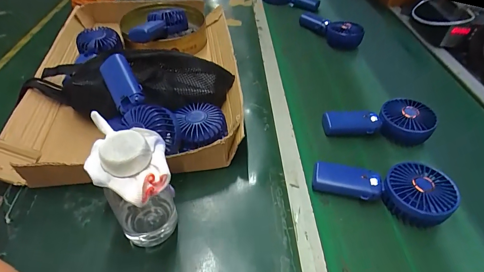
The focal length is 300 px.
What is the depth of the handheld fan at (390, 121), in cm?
52.0
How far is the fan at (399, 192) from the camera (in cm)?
41.7
